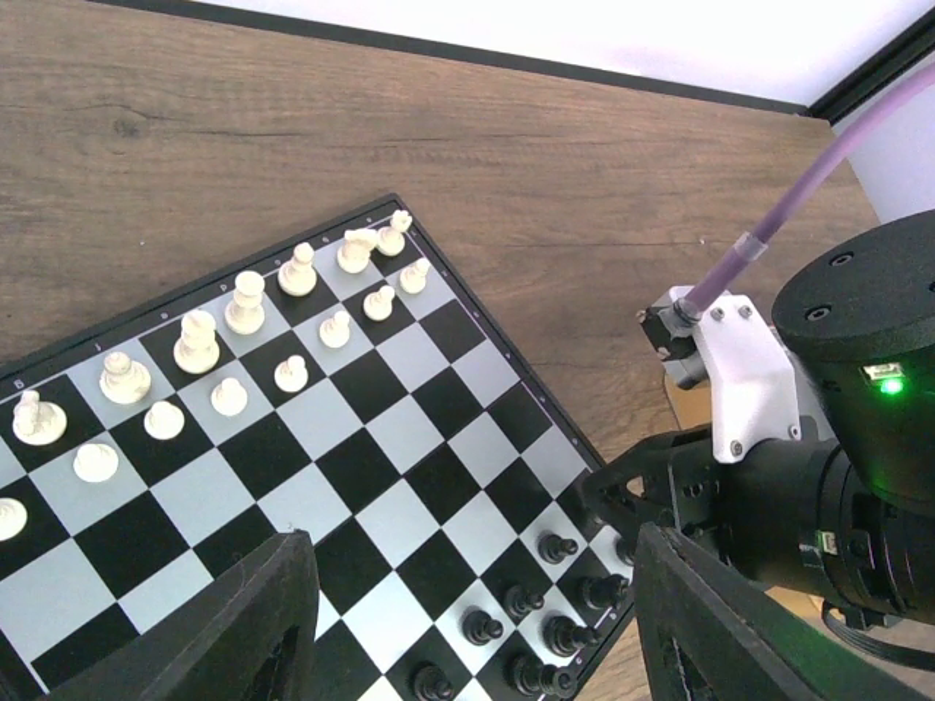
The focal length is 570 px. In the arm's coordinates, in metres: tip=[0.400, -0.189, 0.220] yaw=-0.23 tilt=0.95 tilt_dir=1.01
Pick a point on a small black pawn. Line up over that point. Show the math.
Small black pawn: at (482, 628)
Where the gripper would land: (302, 602)
Gap right in the image ≈ 0.085 m
Gap up in the image ≈ -0.011 m
Image right, in the arm's axes = (cos(yaw), sin(yaw)) = (cos(-0.23), sin(-0.23)) = (0.974, -0.228)
Image up, in the arm's axes = (-sin(yaw), cos(yaw)) = (0.228, 0.974)
Move = gap right * image right + gap up * image up = 0.085 * (0.974, -0.228) + (-0.011) * (0.228, 0.974) = (0.080, -0.030) m
Target = tip + move = (0.400, -0.189) + (0.080, -0.030) = (0.480, -0.219) m
Distance to move = sqrt(0.080^2 + (-0.030)^2) = 0.085 m
Lined up before the move (within 0.02 m)? 0.085 >= 0.02, so no
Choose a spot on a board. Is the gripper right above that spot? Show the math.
Board: at (424, 459)
Where the gripper would land: (302, 602)
Gap right in the image ≈ 0.056 m
Gap up in the image ≈ 0.070 m
Image right, in the arm's axes = (cos(yaw), sin(yaw)) = (cos(-0.23), sin(-0.23)) = (0.974, -0.228)
Image up, in the arm's axes = (-sin(yaw), cos(yaw)) = (0.228, 0.974)
Move = gap right * image right + gap up * image up = 0.056 * (0.974, -0.228) + 0.070 * (0.228, 0.974) = (0.071, 0.055) m
Target = tip + move = (0.400, -0.189) + (0.071, 0.055) = (0.471, -0.134) m
Distance to move = sqrt(0.071^2 + 0.055^2) = 0.090 m
Lined up (within 0.02 m)? 0.090 >= 0.02, so no
